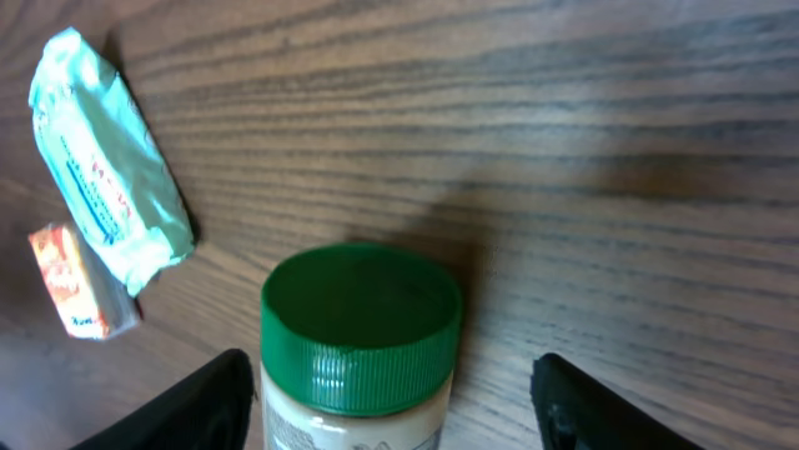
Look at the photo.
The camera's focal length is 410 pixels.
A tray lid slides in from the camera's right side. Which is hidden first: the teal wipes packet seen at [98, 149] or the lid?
The lid.

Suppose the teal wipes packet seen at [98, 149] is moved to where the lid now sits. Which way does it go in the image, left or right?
Right.

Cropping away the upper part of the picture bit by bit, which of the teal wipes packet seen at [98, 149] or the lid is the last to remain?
The lid.

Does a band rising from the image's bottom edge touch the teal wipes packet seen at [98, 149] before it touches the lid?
No.

